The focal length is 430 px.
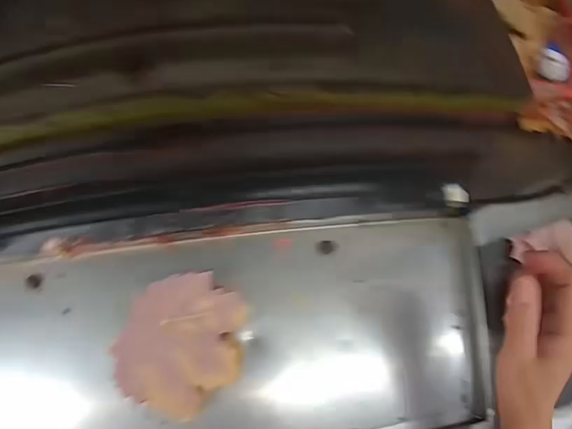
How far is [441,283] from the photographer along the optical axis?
39.1 centimetres

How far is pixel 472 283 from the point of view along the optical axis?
365 millimetres

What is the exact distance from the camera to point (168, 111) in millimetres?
220

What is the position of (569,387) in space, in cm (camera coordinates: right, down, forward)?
(35.2, 18.8, 40.8)

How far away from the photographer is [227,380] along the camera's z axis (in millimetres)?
292

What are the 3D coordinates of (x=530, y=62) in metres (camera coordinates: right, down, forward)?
(0.231, -0.154, 0.344)

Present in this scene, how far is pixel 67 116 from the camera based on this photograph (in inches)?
7.93

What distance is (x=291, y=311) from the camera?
34.9cm

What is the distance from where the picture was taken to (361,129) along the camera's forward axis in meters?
0.272

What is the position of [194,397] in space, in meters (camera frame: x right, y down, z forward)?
(-0.066, 0.132, 0.286)

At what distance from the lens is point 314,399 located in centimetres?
33.5

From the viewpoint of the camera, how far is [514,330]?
0.772 feet
